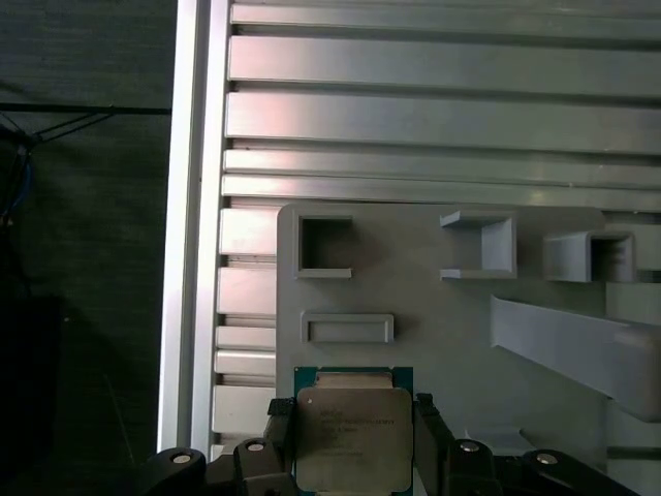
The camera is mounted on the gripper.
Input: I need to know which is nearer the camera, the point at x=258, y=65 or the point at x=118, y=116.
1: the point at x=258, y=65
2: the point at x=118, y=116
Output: 1: the point at x=258, y=65
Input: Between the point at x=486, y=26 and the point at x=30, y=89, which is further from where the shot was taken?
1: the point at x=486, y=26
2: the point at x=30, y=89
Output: 2: the point at x=30, y=89
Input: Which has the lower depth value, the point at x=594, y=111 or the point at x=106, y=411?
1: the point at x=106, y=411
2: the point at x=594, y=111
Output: 2: the point at x=594, y=111
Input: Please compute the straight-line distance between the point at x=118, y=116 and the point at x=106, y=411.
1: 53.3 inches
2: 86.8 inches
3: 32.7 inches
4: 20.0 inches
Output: 3: 32.7 inches
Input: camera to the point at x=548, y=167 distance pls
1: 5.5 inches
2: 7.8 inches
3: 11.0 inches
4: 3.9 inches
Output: 3: 11.0 inches
